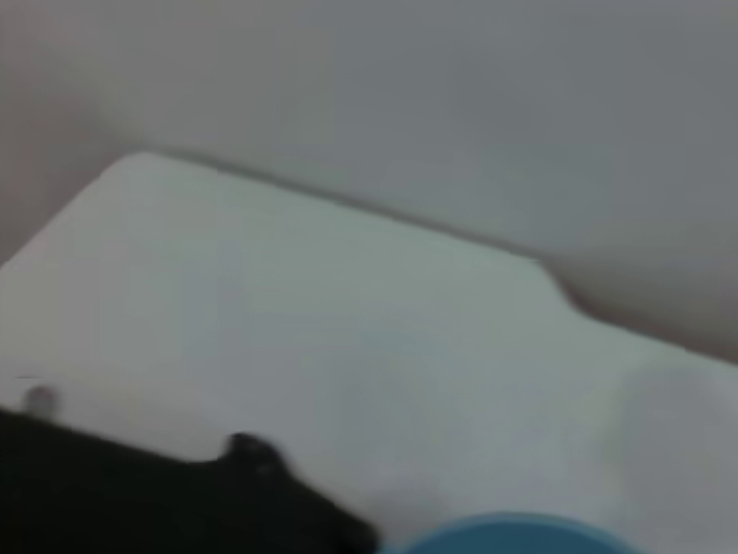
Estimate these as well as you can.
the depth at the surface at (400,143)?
approx. 53.5 cm

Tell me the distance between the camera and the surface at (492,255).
approx. 57.6 cm

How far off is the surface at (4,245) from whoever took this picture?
approx. 106.8 cm

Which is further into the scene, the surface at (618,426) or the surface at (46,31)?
the surface at (46,31)

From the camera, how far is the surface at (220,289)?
approx. 65.9 cm

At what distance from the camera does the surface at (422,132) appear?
approx. 51.3 cm

